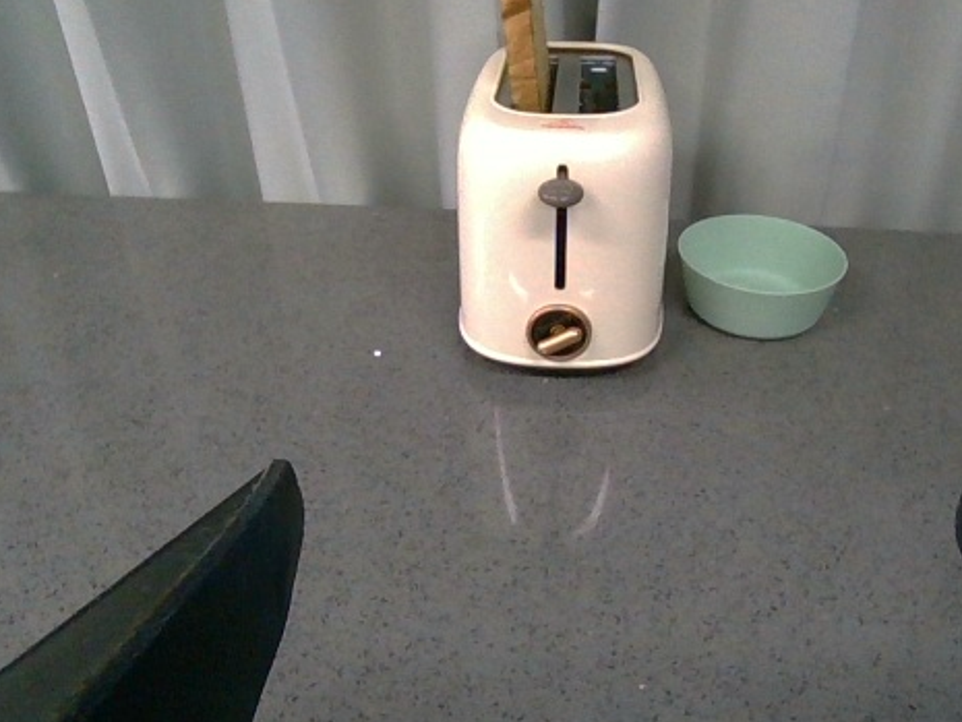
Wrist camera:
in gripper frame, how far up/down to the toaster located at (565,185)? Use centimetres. Move the gripper 8.9 centimeters down.
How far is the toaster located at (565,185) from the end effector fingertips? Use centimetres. It's 35.6 centimeters.
